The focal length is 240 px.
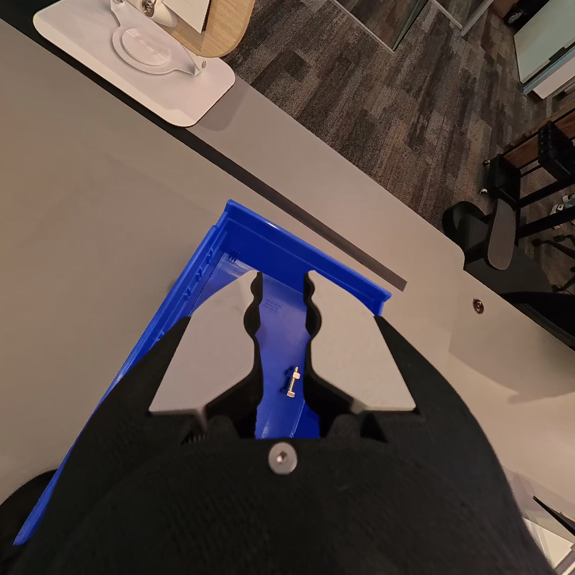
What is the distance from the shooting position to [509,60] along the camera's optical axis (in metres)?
2.816

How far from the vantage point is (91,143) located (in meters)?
0.309

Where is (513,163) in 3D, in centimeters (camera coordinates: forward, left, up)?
(195.5, -180.4, 98.3)

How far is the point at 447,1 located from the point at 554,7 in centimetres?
116.9

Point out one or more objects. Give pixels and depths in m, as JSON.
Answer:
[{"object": "grey table", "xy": [73, 191], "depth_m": 0.289}, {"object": "black chair", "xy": [499, 236], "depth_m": 0.731}, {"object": "blue bin", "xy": [297, 251], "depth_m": 0.279}]

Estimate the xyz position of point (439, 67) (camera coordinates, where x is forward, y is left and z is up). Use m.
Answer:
(2.189, -1.359, 1.957)

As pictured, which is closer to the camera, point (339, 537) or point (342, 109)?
point (339, 537)

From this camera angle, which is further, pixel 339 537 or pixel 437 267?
pixel 437 267

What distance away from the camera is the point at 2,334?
0.238 m

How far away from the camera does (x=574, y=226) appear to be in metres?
2.332

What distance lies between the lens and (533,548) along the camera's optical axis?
1.67 inches

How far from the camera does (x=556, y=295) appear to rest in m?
0.620

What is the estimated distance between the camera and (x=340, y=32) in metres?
1.798

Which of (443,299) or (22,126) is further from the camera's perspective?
(443,299)

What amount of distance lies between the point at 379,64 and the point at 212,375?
2.601m

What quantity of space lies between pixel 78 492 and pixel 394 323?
0.425 m

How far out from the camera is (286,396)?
31.6 cm

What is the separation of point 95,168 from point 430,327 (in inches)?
21.95
